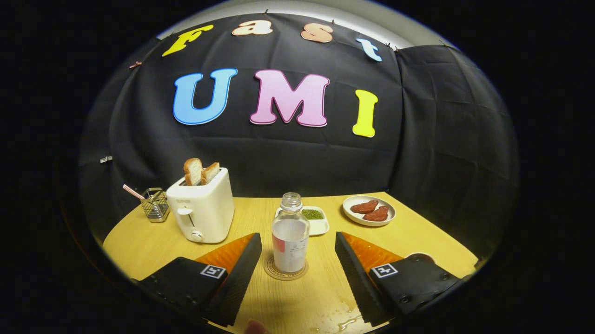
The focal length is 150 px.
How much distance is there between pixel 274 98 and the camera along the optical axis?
0.552m

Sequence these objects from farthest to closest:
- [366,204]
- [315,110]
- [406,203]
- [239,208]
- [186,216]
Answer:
[406,203] → [315,110] → [366,204] → [239,208] → [186,216]

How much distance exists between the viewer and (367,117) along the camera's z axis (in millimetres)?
709

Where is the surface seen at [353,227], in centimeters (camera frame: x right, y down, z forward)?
(15.7, 18.7, 41.4)

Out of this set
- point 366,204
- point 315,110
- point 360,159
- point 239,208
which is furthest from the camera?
point 360,159

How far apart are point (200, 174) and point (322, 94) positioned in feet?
2.014

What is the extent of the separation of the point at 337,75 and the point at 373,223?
762mm

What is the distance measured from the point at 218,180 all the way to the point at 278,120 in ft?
1.277

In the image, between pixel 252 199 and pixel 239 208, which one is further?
pixel 252 199

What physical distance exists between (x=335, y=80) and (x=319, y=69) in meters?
0.100

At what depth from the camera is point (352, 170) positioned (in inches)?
30.13

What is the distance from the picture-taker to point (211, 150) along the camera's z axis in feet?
1.766

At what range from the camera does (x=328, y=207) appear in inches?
20.78

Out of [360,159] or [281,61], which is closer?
[281,61]

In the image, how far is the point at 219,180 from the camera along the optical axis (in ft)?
1.057

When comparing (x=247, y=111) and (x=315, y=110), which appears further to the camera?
(x=315, y=110)

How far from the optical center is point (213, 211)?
0.269 metres

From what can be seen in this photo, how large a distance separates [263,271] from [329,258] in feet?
0.475

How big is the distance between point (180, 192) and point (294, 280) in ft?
0.964

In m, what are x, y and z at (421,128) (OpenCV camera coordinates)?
(0.785, -0.337, 0.722)

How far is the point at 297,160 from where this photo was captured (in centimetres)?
65.8

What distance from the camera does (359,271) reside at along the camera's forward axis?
0.074m

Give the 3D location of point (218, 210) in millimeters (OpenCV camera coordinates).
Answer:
(-181, 95, 290)
